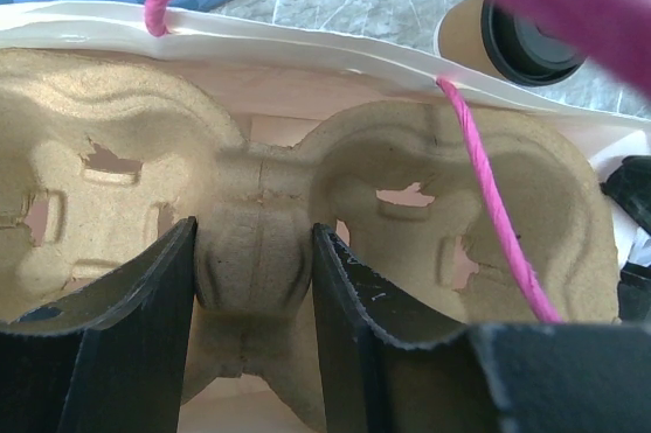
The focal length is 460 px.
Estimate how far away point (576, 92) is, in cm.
43.3
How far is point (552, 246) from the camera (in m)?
0.14
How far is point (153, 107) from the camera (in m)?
0.13
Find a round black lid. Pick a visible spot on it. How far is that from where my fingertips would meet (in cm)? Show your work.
Where the fingertips would meet: at (257, 233), depth ≈ 14.9 cm
Round black lid: at (530, 58), depth ≈ 30.1 cm
Forward = object depth - fingertip depth = 30.1 - 14.9 = 15.2 cm
Right of the fingertips ≈ 17.5 cm
Down from the fingertips ≈ -9.8 cm
Distance = sqrt(forward^2 + right^2 + down^2) = sqrt(15.2^2 + 17.5^2 + (-9.8)^2) = 25.2 cm
